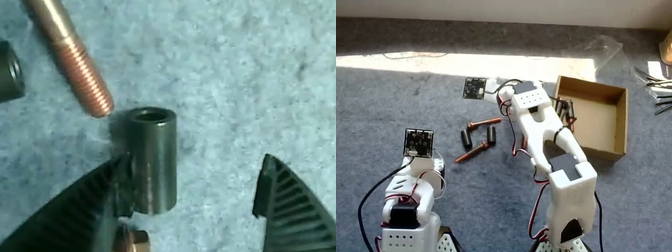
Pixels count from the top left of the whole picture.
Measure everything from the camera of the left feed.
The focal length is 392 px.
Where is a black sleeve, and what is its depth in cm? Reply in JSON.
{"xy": [153, 160], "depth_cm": 13.2}
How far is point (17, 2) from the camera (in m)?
0.120
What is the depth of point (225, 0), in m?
0.141
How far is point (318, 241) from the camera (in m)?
0.089
